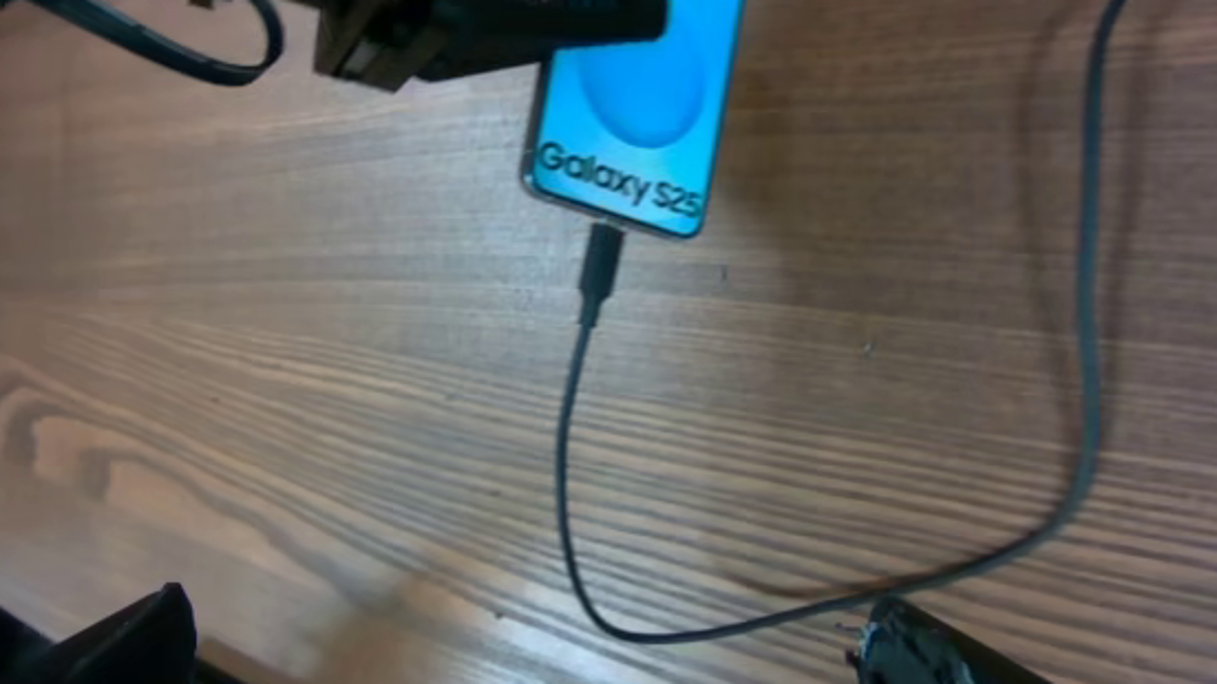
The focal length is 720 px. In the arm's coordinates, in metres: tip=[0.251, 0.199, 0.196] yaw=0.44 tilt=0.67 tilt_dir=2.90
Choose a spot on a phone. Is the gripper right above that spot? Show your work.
Phone: at (626, 133)
Spot straight below the gripper: (816, 446)
Offset right in the image ≈ -0.049 m
Offset up in the image ≈ 0.108 m
Image right, in the arm's axes = (cos(yaw), sin(yaw)) = (cos(0.44), sin(0.44)) = (0.905, 0.426)
Image up, in the arm's axes = (-sin(yaw), cos(yaw)) = (-0.426, 0.905)
Move = offset right * image right + offset up * image up = -0.049 * (0.905, 0.426) + 0.108 * (-0.426, 0.905) = (-0.090, 0.077) m
Target = tip + move = (0.251, 0.199) + (-0.090, 0.077) = (0.161, 0.276) m
Distance to move = sqrt((-0.090)^2 + 0.077^2) = 0.118 m
Lined up (within 0.02 m)? 0.118 >= 0.02, so no
